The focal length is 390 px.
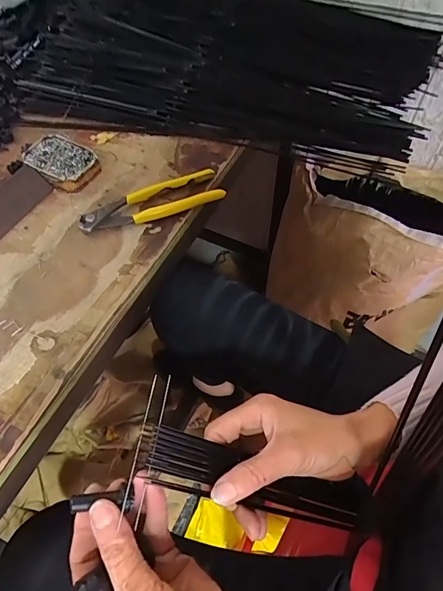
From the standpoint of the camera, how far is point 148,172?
0.49 meters

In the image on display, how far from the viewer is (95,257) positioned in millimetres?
423

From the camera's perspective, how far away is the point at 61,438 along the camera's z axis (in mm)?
995

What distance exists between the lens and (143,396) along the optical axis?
0.99 meters

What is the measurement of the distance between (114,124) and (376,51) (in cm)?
38.0

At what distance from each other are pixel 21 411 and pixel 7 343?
0.07 meters

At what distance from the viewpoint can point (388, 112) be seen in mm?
524

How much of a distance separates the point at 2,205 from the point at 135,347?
61.5 centimetres

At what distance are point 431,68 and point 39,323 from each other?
0.63m

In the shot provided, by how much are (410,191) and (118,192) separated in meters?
0.56

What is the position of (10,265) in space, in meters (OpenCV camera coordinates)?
(-0.226, -0.032, 0.418)

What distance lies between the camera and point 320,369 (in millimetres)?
447

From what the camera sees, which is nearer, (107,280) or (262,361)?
(107,280)

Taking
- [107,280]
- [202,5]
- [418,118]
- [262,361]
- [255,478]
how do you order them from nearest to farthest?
[255,478] → [107,280] → [262,361] → [202,5] → [418,118]

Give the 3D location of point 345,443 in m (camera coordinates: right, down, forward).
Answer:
(0.090, 0.108, 0.285)

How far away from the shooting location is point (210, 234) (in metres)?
1.12

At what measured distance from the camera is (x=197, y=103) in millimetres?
520

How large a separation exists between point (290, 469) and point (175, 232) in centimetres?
27.2

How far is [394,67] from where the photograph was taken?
593 mm

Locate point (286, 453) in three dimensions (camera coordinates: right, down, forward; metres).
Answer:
(0.045, 0.111, 0.274)

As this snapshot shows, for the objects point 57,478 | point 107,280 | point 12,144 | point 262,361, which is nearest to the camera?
point 107,280

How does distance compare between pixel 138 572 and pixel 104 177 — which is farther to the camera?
pixel 104 177

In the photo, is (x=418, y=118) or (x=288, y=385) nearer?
(x=288, y=385)
